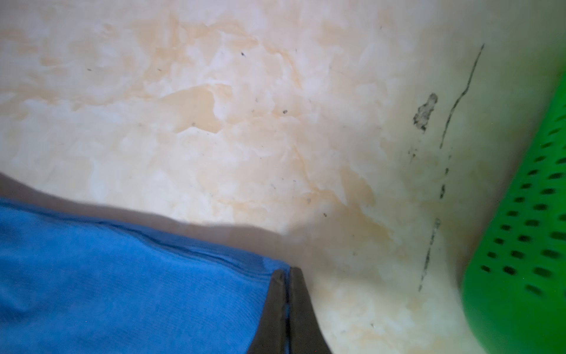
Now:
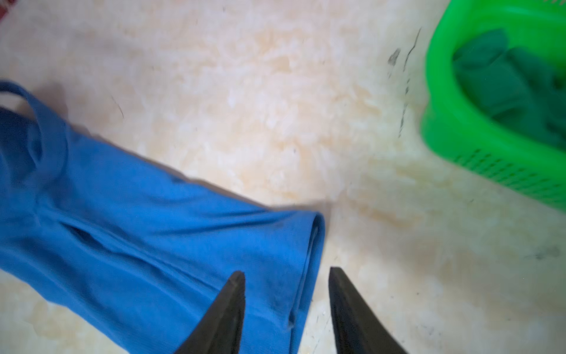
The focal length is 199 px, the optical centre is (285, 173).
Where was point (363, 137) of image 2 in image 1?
[356, 287]
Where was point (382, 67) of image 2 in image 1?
[401, 136]
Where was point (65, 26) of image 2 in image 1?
out of view
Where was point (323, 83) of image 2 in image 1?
[284, 161]
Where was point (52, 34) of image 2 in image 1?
out of view
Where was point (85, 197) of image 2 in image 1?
out of view
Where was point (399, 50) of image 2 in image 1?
[435, 97]
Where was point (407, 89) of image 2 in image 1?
[443, 191]
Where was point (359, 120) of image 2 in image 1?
[351, 250]
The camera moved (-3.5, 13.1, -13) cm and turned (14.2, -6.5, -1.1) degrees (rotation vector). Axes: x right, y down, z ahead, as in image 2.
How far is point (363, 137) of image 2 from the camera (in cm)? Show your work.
In image 1: (356, 287)
Lens distortion: small, but non-square pixels can throw off triangulation
Depth: about 22.6 cm
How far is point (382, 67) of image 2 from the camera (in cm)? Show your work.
In image 1: (401, 136)
Lens distortion: small, but non-square pixels can throw off triangulation
Depth: about 24.6 cm
